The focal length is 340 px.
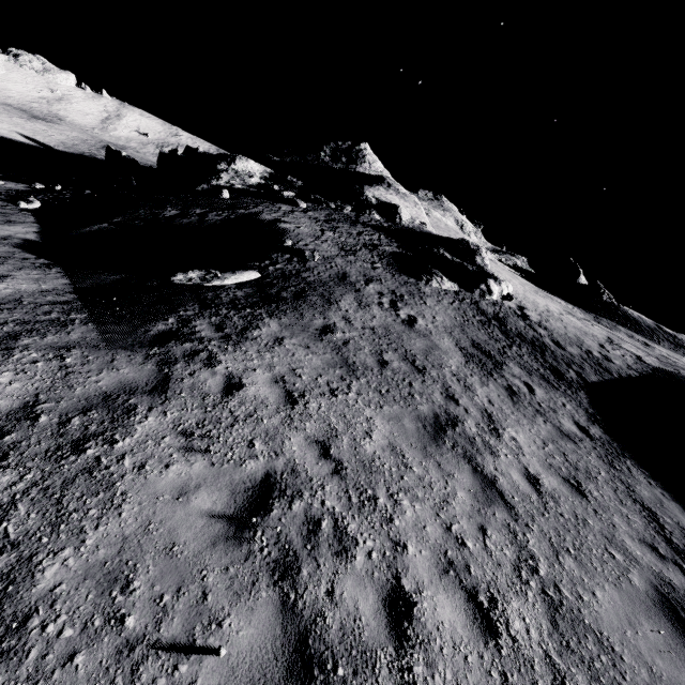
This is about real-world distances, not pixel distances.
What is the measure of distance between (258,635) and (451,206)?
65975 mm

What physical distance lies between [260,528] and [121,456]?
193 centimetres

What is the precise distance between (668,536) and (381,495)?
563cm

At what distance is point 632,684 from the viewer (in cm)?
371

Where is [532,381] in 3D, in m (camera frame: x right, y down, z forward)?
(6.24, 1.28, 11.24)

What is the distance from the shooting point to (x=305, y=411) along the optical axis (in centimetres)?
617

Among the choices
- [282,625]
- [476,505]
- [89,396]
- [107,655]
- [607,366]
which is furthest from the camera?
[607,366]

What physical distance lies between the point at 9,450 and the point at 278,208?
22.2m

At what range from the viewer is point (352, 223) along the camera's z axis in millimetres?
25406

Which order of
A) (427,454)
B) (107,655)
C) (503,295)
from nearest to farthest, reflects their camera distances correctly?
(107,655)
(427,454)
(503,295)

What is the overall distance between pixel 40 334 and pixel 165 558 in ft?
15.8

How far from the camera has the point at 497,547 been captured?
4789mm

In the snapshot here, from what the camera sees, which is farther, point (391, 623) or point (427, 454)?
point (427, 454)

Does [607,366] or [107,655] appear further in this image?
[607,366]

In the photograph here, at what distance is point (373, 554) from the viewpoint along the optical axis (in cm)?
407

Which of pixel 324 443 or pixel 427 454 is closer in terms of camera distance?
pixel 324 443

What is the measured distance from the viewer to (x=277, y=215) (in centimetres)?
2136

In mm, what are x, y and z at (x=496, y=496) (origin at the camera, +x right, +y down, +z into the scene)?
(2573, 2573, 5738)

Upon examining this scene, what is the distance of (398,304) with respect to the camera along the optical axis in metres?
13.8

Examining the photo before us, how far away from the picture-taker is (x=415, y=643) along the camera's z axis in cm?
337

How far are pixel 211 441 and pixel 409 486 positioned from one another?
120 inches

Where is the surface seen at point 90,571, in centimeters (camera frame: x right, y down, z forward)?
(-228, 207, 310)

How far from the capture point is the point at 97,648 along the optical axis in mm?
2674
